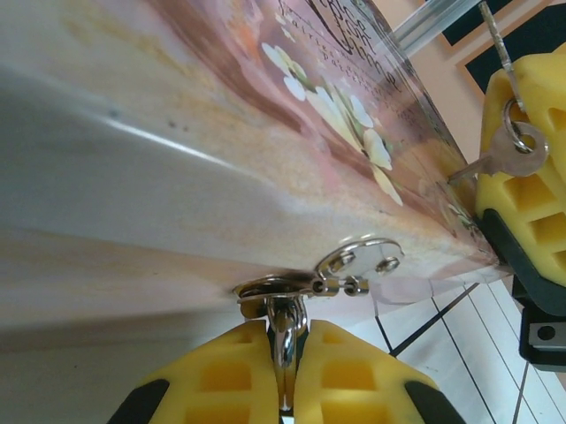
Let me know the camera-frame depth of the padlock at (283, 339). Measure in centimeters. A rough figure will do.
7 cm

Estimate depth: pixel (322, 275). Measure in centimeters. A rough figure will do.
7 cm

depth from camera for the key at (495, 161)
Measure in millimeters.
96 mm

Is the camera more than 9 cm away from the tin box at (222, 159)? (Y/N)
N

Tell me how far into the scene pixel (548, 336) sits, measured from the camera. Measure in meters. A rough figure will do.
0.13 m

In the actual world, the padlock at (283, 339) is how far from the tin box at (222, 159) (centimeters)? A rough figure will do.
5 cm

